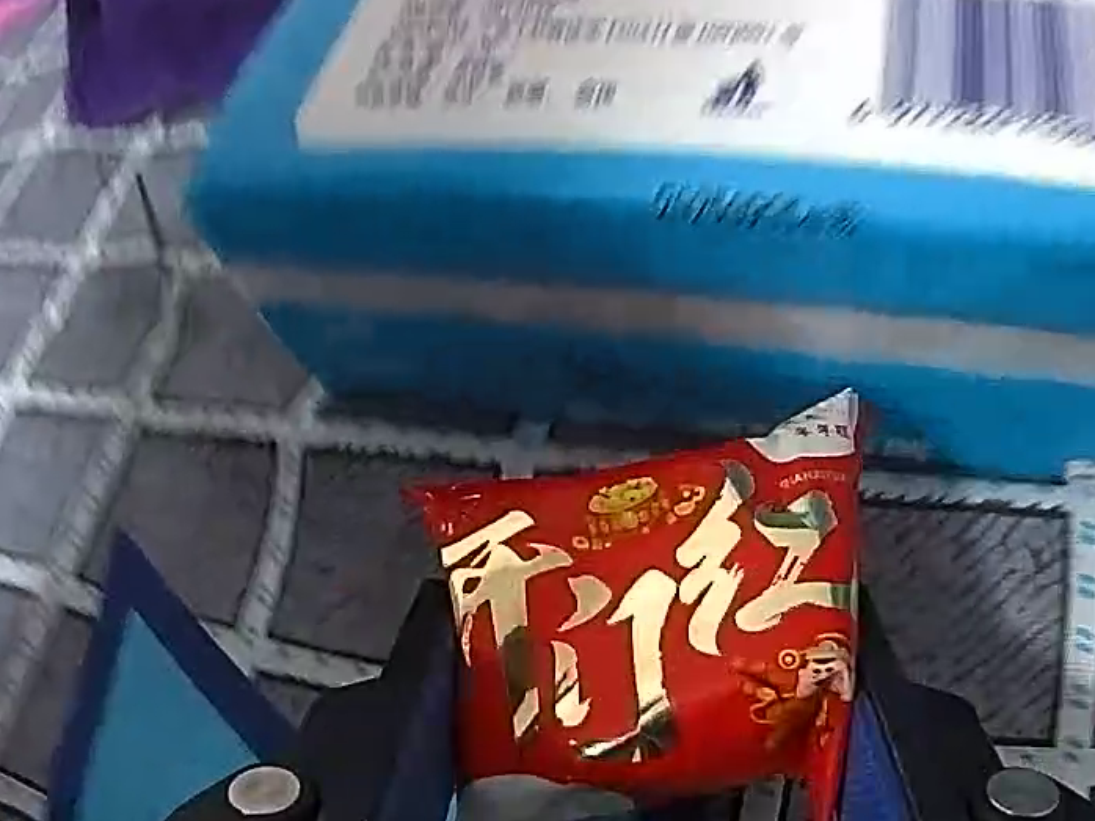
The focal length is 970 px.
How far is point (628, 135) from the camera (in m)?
0.108
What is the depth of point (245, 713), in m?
0.137
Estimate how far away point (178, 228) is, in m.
0.199
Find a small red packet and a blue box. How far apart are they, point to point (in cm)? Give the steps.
Small red packet: pixel (654, 622), depth ~ 10.0 cm
Blue box: pixel (978, 132), depth ~ 10.0 cm
Gap across the image ~ 6.4 cm
Depth gap = 10.0 - 10.0 = 0.0 cm
Straight-line distance = sqrt(gap across the image**2 + depth gap**2) = sqrt(6.4**2 + 0.0**2) = 6.4 cm
